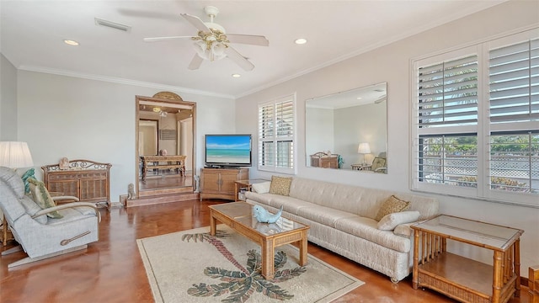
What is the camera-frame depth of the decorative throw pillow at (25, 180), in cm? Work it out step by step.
Edge pixels: (25, 171), (29, 192)
Actual span across the view ≈ 30.6 cm
Span in the image = sqrt((29 - 25)^2 + (192 - 171)^2) = 21 px
Focal length ≈ 250 px
Distance from the camera = focal length * actual span / span in the image = 250 * 30.6 / 21 = 364.3 cm
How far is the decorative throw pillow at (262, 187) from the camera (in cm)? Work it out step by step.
Edge pixels: (251, 188), (270, 186)
Actual span across the view ≈ 36.8 cm
Span in the image = sqrt((270 - 251)^2 + (188 - 186)^2) = 19 px
Distance from the camera = focal length * actual span / span in the image = 250 * 36.8 / 19 = 484.2 cm
